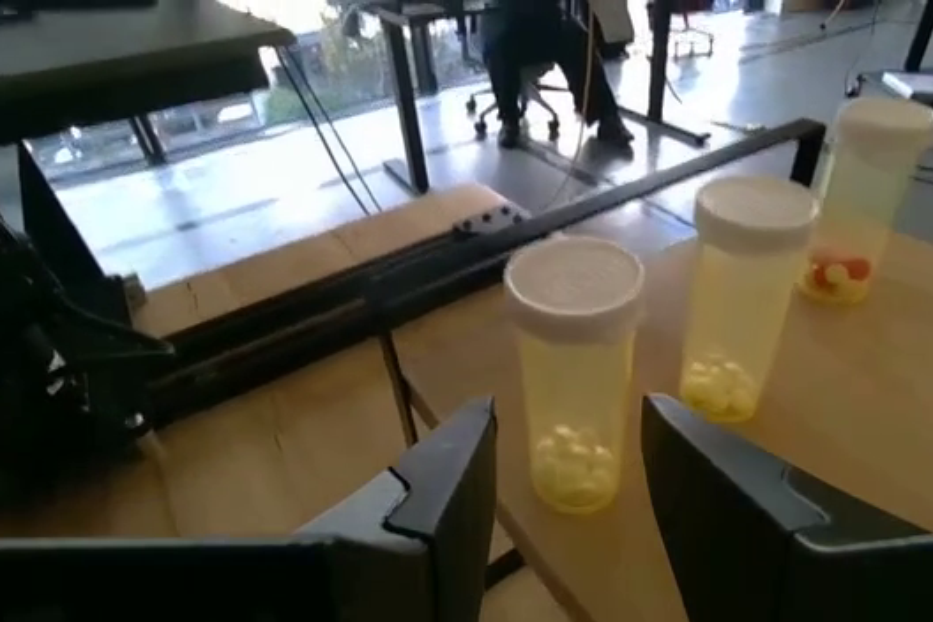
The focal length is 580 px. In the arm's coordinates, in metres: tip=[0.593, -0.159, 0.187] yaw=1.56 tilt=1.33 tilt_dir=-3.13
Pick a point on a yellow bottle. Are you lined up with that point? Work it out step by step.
Yellow bottle: pixel (573, 276)
Spot straight below the gripper: (583, 540)
Gap right in the image ≈ 0.000 m
Gap up in the image ≈ 0.017 m
Image right, in the arm's axes = (cos(yaw), sin(yaw)) = (cos(1.56), sin(1.56)) = (0.011, 1.000)
Image up, in the arm's axes = (-sin(yaw), cos(yaw)) = (-1.000, 0.011)
Move = gap right × image right + gap up × image up = 0.000 × (0.011, 1.000) + 0.017 × (-1.000, 0.011) = (-0.017, 0.000) m
Goal = tip + move = (0.593, -0.159) + (-0.017, 0.000) = (0.576, -0.159) m
Length of the move = √((-0.017)² + 0.000²) = 0.017 m
Lined up (within 0.02 m)? 0.017 < 0.02, so yes
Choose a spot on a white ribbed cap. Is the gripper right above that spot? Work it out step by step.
White ribbed cap: pixel (891, 124)
Spot straight below the gripper: (583, 540)
Gap right in the image ≈ 0.093 m
Gap up in the image ≈ 0.083 m
Image right, in the arm's axes = (cos(yaw), sin(yaw)) = (cos(1.56), sin(1.56)) = (0.011, 1.000)
Image up, in the arm's axes = (-sin(yaw), cos(yaw)) = (-1.000, 0.011)
Move = gap right × image right + gap up × image up = 0.093 × (0.011, 1.000) + 0.083 × (-1.000, 0.011) = (-0.082, 0.094) m
Goal = tip + move = (0.593, -0.159) + (-0.082, 0.094) = (0.511, -0.065) m
Length of the move = √((-0.082)² + 0.094²) = 0.125 m
Lined up (within 0.02 m)? 0.125 ≥ 0.02, so no
